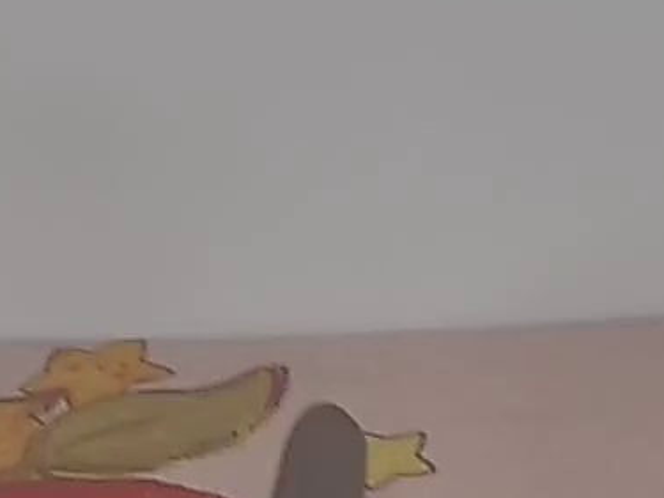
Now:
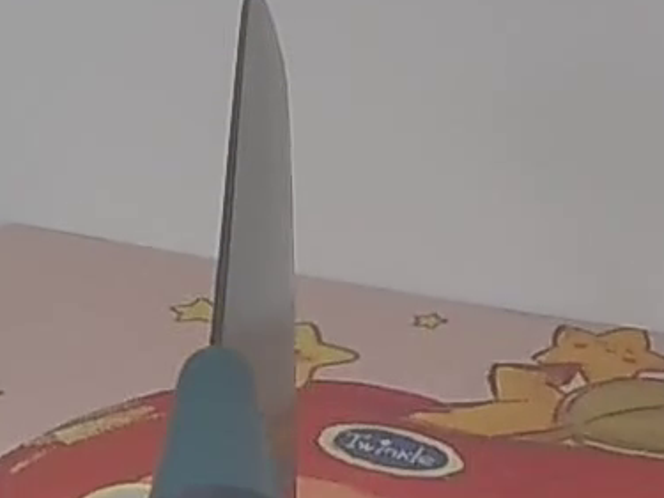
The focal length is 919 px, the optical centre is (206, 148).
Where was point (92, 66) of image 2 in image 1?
out of view
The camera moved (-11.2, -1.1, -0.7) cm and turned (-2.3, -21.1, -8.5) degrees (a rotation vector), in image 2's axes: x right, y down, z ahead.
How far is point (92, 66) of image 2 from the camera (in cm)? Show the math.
Match in image 1: out of view, so can't triangulate
Depth ≈ 69.2 cm
